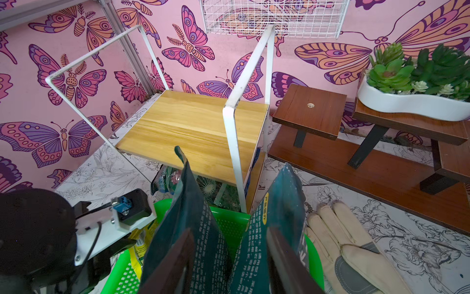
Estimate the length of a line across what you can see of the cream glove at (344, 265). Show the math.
Actual size ≈ 13.0 cm
Edge pixels: (327, 279), (374, 243)
Apparent size = sqrt((374 - 327)^2 + (279 - 243)^2) = 59 px
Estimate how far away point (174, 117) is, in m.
0.389
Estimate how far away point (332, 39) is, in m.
0.440
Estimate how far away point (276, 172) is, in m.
0.507
